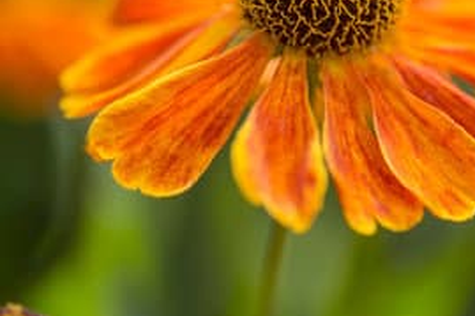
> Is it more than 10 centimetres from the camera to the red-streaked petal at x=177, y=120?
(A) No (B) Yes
B
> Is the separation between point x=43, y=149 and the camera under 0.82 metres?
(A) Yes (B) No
A
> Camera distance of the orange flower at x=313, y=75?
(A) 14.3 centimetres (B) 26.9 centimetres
B
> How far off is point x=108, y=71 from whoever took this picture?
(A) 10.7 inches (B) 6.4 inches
A
